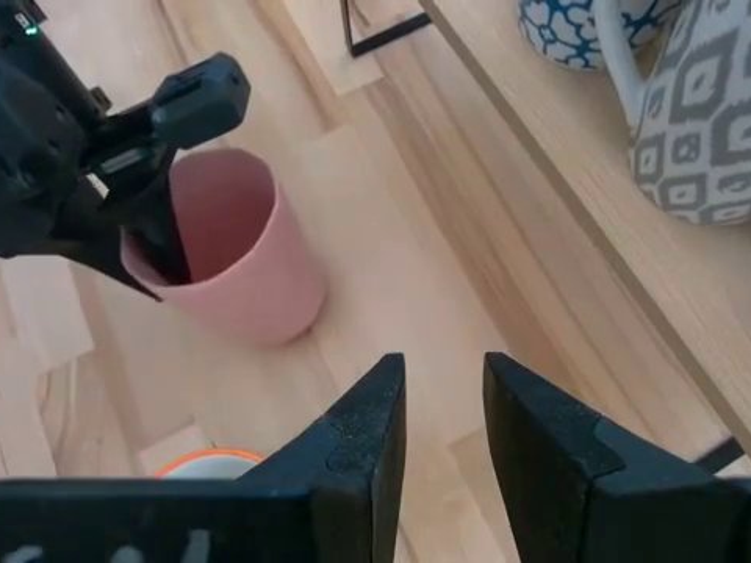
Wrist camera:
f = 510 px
To stack the pink mug near x=254, y=294 on top of the handle near x=618, y=57, which way across the picture must the pink mug near x=254, y=294 be moved, left or right?
a. left
b. right
=> b
If the pink mug near x=254, y=294 were spun around to face directly away from the handle near x=618, y=57, which side of the picture would it be facing, right or left?
a. left
b. right
=> a
Looking from the bottom of the picture upward, is the handle near x=618, y=57 seen later than the pink mug near x=254, y=294?
a. yes
b. no
=> a
